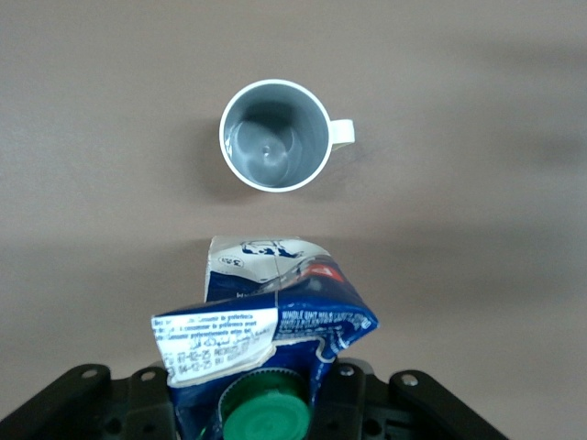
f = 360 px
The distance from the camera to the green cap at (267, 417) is 10.6 cm.
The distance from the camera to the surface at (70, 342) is 33.5 cm.
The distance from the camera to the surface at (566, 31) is 39.0 cm.
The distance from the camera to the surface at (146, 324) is 34.5 cm.
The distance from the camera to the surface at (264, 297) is 10.7 cm.
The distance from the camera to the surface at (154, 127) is 33.0 cm.
